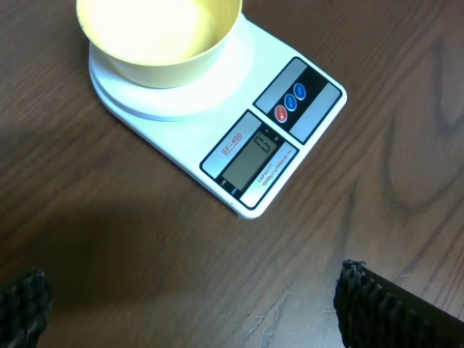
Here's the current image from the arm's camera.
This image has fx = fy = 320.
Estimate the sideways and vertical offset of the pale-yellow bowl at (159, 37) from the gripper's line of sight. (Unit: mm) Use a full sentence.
Lining up the fingers on the pale-yellow bowl at (159, 37) means moving them 29 millimeters left and 60 millimeters up.
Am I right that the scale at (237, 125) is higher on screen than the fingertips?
Yes.
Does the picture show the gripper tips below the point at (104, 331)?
No.
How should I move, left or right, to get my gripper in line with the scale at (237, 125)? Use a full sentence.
With the gripper as reference, the scale at (237, 125) sits to the right.
